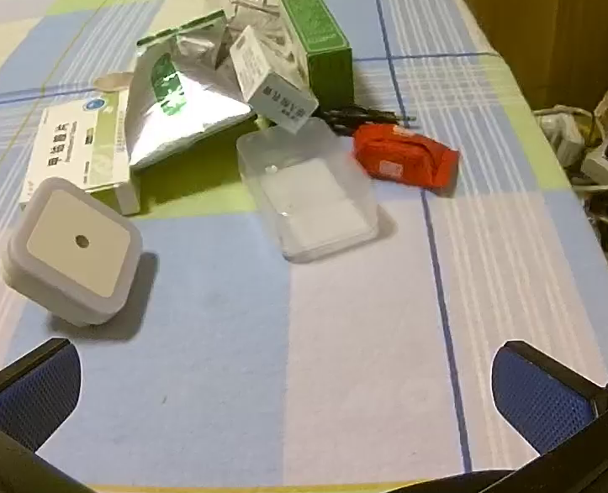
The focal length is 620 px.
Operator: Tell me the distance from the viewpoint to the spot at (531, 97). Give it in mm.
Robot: About 1025 millimeters
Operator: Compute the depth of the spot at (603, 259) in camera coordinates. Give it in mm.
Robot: About 307 millimeters
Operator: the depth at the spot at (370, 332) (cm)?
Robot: About 29.1 centimeters
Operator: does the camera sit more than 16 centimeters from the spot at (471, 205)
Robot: Yes
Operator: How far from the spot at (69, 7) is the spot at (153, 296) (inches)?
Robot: About 17.8 inches
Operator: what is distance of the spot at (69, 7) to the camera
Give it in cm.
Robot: About 62.1 centimeters
